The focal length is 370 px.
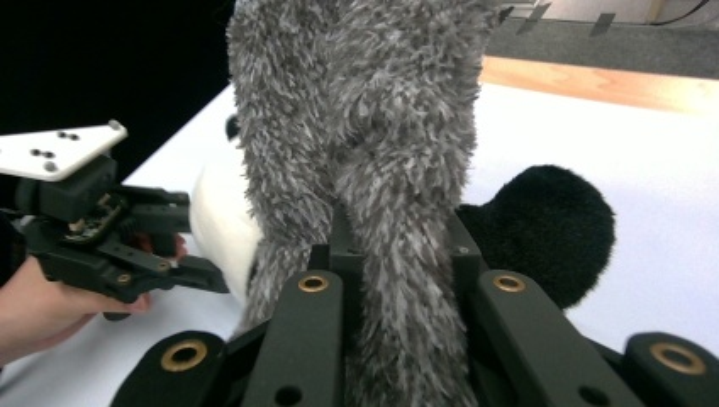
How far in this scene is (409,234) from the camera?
3.06 inches

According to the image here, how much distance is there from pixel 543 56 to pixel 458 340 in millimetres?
1615

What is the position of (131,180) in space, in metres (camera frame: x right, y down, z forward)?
(-0.295, -0.031, 0.476)

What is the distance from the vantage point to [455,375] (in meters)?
0.07

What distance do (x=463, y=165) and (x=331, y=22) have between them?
49 millimetres

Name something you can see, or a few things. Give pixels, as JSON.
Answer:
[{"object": "black plush paw", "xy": [543, 229]}]

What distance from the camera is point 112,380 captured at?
305 mm

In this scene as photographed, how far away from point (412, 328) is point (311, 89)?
6.4 cm

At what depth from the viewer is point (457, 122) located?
0.271 feet

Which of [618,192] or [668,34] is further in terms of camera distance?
[668,34]

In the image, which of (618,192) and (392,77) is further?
(618,192)

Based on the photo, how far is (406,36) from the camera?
8.3 cm

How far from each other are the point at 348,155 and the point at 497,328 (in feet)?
0.17

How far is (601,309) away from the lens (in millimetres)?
222

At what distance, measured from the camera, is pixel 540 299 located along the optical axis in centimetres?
6.9

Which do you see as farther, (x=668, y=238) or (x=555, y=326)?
(x=668, y=238)

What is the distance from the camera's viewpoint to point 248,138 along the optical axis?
10.0 centimetres

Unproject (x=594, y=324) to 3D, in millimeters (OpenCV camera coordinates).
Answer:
(142, 72, 219)
